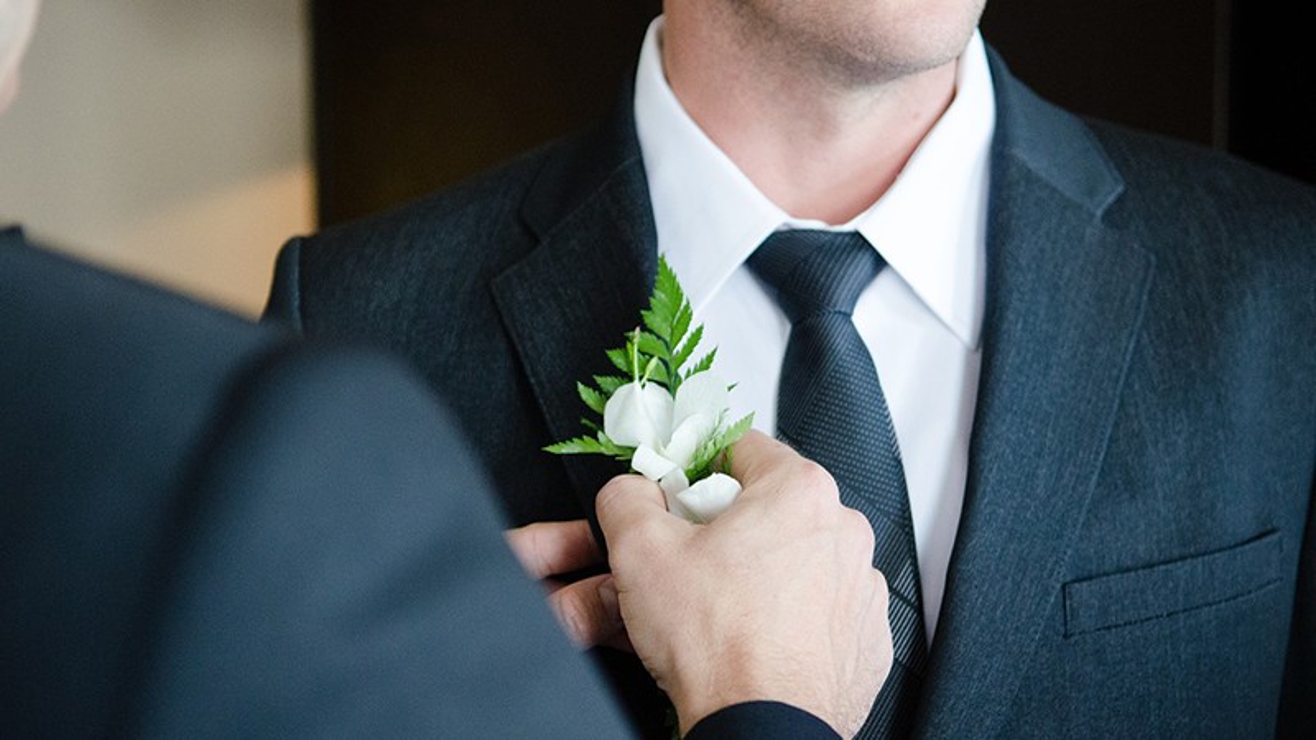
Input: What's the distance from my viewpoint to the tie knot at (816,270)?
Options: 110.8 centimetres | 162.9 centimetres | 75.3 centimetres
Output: 110.8 centimetres
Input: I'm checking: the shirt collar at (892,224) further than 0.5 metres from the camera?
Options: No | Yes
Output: Yes
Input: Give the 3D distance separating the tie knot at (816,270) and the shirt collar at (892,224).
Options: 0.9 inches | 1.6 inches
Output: 1.6 inches
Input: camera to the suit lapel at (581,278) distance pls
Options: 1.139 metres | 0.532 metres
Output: 1.139 metres
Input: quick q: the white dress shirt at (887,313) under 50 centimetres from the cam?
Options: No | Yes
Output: No
